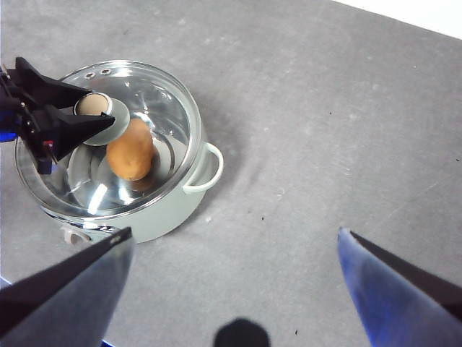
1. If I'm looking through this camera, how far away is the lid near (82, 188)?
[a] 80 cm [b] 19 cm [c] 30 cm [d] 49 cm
[d]
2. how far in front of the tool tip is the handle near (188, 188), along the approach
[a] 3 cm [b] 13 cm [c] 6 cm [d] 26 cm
[d]
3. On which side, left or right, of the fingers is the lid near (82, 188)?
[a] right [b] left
[b]
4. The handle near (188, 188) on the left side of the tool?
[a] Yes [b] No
[a]
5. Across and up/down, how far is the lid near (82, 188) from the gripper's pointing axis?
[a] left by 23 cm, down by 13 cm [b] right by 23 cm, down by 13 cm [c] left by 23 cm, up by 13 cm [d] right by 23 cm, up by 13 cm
[a]
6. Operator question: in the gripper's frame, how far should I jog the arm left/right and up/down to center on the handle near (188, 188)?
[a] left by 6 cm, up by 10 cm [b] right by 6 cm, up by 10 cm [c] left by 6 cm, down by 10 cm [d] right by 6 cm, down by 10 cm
[c]
